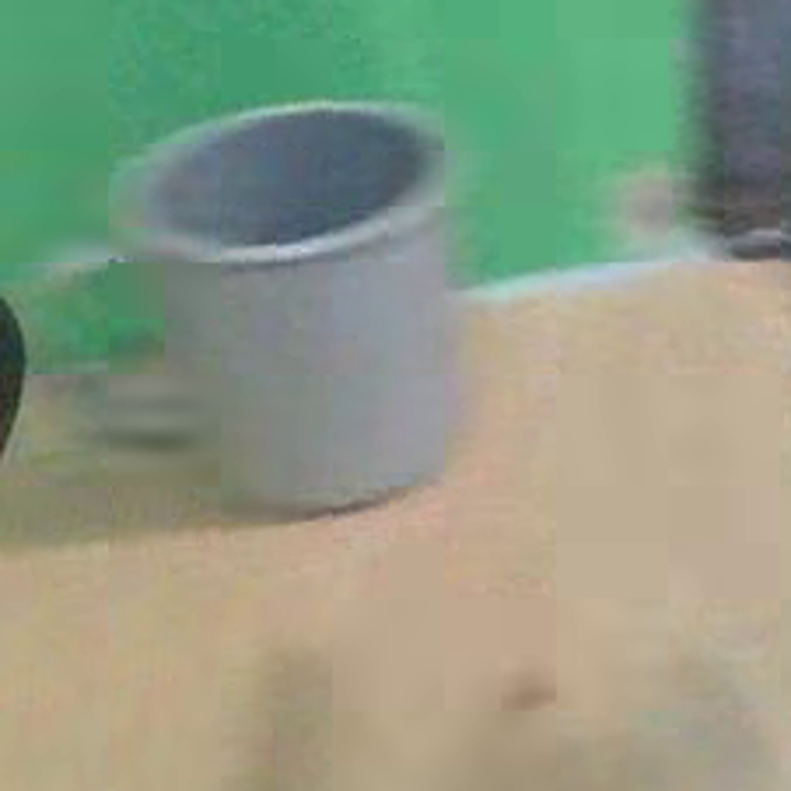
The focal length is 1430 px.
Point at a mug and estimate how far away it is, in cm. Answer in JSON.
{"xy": [358, 379], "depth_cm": 35.4}
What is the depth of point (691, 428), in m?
0.38
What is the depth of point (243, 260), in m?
0.33
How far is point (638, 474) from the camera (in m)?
0.36
